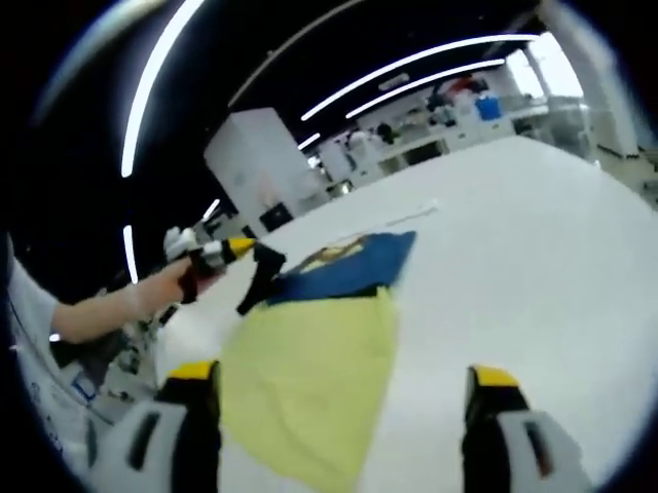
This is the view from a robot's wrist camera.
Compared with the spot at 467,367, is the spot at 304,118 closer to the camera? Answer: No.
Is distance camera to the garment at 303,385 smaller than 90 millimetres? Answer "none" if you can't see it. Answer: No.
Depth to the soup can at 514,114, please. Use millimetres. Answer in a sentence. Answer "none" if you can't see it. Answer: none
